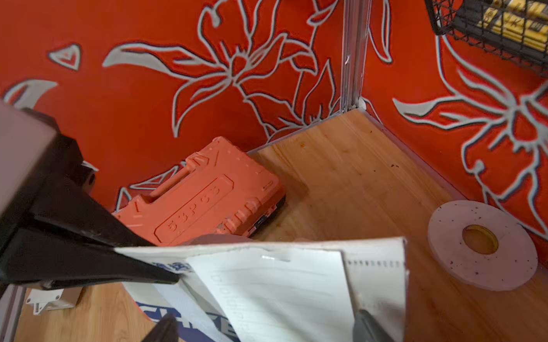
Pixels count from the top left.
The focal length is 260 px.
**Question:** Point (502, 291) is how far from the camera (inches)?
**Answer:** 13.0 inches

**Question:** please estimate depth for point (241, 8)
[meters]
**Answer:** 0.433 meters

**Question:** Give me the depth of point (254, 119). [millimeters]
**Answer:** 575 millimeters

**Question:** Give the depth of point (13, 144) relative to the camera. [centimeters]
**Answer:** 6.2 centimeters

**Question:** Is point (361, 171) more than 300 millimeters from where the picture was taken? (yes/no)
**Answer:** Yes

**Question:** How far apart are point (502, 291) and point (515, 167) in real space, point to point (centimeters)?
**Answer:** 15.0 centimeters

